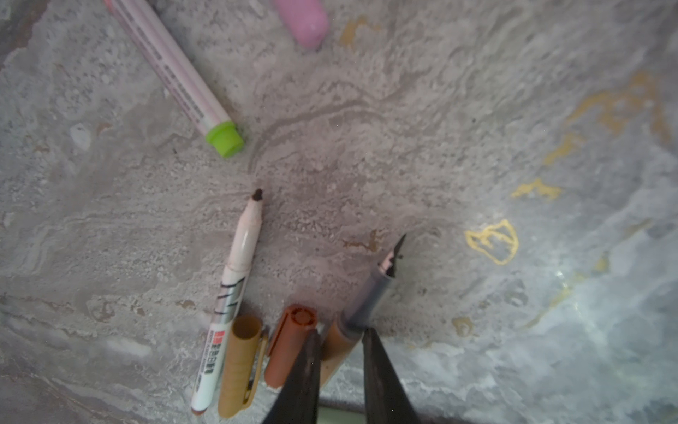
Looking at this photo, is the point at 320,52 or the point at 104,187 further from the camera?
the point at 104,187

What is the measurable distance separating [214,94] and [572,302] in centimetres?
13.8

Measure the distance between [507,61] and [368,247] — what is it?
0.066 metres

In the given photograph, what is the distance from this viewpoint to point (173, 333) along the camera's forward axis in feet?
0.419

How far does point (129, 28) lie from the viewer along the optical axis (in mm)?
71

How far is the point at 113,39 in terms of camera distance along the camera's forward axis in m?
0.084

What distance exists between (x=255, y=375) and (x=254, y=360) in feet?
0.036

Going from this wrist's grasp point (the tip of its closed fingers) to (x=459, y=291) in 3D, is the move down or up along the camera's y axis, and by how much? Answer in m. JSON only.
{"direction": "up", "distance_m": 0.022}

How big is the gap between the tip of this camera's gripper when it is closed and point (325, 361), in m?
0.010

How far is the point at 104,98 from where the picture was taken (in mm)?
92

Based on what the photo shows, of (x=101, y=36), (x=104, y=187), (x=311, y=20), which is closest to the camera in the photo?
(x=311, y=20)

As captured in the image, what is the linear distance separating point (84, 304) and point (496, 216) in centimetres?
21.2

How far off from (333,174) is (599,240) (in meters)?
0.084

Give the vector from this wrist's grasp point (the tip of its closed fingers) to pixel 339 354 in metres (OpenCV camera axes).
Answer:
(0.001, 0.004, 0.000)

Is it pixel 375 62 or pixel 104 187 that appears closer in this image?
pixel 375 62

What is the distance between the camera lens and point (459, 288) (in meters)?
0.086

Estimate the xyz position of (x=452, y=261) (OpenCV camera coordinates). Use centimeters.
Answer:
(3.9, 1.8, 8.3)

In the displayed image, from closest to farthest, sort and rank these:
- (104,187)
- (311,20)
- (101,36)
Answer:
(311,20)
(101,36)
(104,187)

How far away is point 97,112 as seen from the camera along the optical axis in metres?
0.095

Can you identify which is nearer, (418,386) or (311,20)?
(311,20)

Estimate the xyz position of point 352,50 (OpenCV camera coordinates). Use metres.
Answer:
(0.003, -0.043, 0.070)

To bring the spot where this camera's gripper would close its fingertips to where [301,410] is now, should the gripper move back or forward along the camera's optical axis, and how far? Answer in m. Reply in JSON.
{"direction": "back", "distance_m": 0.034}

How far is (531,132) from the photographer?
0.067 m

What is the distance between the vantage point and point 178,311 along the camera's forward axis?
0.398 ft

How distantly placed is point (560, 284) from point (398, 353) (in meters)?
0.063

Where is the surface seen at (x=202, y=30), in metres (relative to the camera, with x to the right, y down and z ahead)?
(-0.045, -0.053, 0.077)

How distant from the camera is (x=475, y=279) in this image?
8.3 cm
